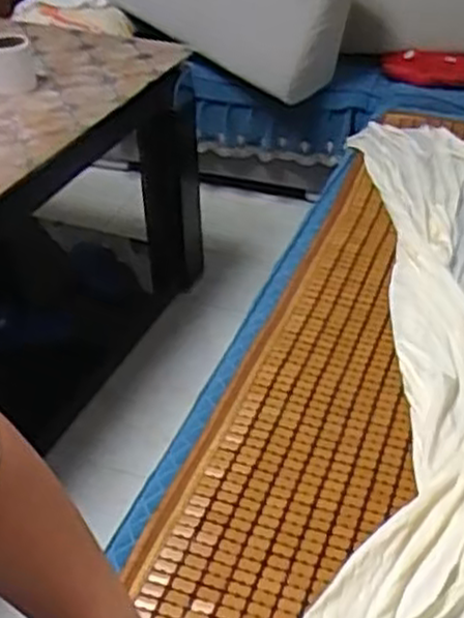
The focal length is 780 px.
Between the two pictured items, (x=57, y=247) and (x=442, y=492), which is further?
(x=57, y=247)

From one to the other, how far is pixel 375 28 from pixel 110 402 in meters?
1.272

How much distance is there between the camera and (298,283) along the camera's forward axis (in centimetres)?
146.9

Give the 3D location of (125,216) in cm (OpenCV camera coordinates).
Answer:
(-32.2, -27.9, 245.2)

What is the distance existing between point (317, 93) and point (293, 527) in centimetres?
149.9

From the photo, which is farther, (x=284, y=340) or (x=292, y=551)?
(x=284, y=340)

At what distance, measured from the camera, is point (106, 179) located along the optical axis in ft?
8.355

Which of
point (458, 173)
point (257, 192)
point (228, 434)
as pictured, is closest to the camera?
point (228, 434)

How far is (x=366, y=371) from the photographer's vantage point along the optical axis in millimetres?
1296

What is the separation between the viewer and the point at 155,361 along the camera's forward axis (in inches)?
76.63

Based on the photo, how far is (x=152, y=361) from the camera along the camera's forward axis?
195.1cm

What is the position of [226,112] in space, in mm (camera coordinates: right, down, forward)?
(-13, -550, 2250)

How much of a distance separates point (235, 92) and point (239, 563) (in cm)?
149.0

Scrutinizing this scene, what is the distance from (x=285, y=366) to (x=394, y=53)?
1.308 metres

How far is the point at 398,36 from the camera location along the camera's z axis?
2212 millimetres

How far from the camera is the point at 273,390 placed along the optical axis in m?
1.254

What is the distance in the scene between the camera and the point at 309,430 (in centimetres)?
119.3

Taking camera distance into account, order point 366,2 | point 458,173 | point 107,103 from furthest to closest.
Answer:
point 366,2 → point 458,173 → point 107,103

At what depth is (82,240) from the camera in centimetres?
244.6

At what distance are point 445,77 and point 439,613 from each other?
1.775 metres

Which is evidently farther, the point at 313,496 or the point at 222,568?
the point at 313,496

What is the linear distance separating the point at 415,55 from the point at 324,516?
63.17 inches

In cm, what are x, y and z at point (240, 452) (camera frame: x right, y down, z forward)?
(1.3, 21.2, 114.6)
